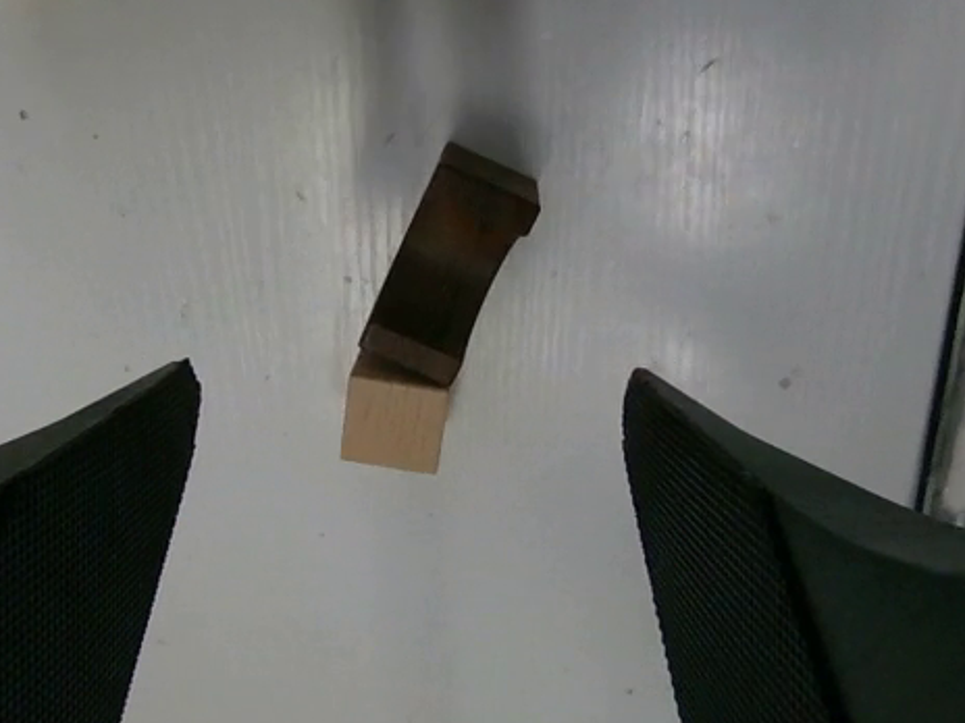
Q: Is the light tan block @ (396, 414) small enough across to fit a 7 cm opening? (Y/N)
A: Y
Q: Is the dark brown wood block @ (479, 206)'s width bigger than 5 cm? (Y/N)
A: N
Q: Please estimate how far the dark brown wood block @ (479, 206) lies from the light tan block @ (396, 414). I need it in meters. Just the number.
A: 0.066
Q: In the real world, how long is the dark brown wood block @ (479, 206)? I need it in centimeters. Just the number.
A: 6.4
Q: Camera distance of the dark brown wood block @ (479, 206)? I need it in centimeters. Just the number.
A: 22.6
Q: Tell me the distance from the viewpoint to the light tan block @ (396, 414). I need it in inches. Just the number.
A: 9.5
